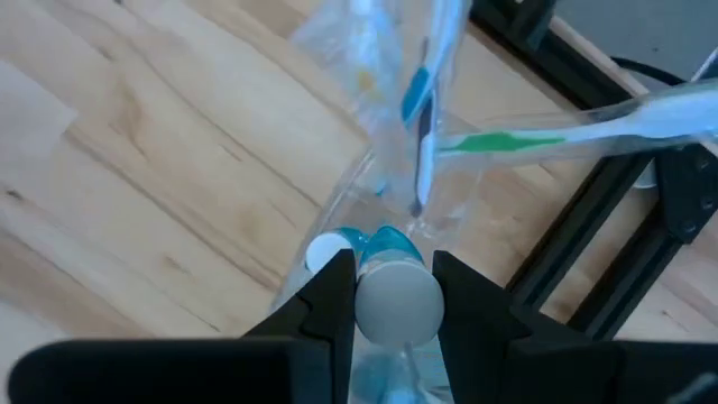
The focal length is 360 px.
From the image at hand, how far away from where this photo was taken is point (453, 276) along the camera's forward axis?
0.09 meters

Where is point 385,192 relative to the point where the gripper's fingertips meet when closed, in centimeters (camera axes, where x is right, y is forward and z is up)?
(0.9, 15.7, 2.7)

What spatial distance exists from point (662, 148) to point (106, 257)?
40.0cm

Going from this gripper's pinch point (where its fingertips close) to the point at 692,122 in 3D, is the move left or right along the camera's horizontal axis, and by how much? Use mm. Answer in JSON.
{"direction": "right", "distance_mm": 98}

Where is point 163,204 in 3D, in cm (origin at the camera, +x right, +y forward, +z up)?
(-14.1, 26.1, -0.1)

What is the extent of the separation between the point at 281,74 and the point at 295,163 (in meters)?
0.07

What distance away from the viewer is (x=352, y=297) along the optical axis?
8.3cm

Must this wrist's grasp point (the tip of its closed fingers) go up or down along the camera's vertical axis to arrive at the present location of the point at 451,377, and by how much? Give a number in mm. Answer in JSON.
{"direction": "down", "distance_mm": 22}

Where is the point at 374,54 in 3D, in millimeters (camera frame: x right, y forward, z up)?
(11, 265, 109)

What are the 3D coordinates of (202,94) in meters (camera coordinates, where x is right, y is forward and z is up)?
(-0.113, 0.261, 0.078)

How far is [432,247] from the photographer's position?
268mm

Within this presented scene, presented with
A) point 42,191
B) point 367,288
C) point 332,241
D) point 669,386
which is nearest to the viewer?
point 669,386

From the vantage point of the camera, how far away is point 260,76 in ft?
0.86

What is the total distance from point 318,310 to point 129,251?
0.25 m

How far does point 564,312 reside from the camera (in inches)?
10.71

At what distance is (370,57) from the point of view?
0.27 m

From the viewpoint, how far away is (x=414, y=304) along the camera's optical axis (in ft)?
0.28

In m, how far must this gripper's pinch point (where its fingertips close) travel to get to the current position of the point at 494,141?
0.10

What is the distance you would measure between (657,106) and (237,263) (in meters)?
0.25

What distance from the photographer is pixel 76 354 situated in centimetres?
3.5

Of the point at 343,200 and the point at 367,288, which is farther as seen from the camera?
the point at 343,200

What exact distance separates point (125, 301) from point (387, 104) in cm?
23.7

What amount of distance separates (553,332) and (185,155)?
261 mm

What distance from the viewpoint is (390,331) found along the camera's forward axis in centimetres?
8.7

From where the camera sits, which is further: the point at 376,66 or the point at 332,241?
the point at 376,66

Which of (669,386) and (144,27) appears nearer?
(669,386)

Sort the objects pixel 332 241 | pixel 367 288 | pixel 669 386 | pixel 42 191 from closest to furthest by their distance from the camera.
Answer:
pixel 669 386 → pixel 367 288 → pixel 332 241 → pixel 42 191
